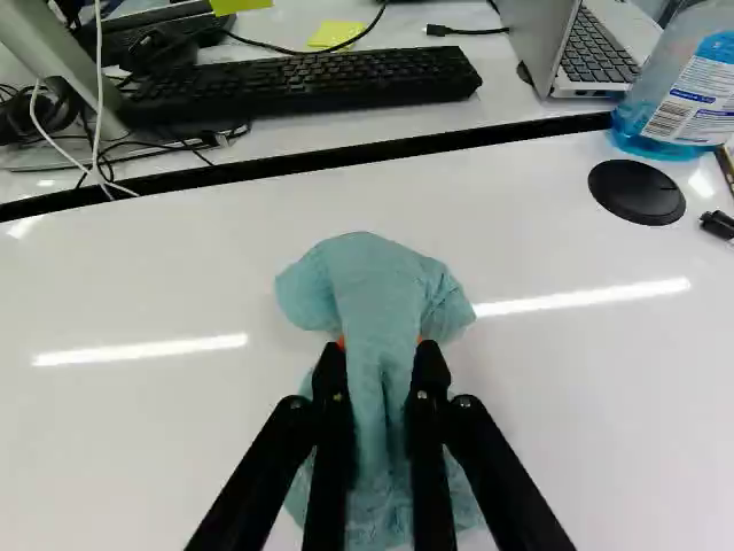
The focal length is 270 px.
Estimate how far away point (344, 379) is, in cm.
12.9
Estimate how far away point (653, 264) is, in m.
0.226
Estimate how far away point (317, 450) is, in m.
0.105
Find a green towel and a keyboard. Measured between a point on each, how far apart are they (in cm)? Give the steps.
Green towel: pixel (362, 287), depth ~ 14.3 cm
Keyboard: pixel (310, 83), depth ~ 32.7 cm
Offset across the image ~ 25.6 cm
Depth offset = 32.7 - 14.3 = 18.4 cm
Total distance = sqrt(offset across the image**2 + depth offset**2) = sqrt(25.6**2 + 18.4**2) = 31.5 cm
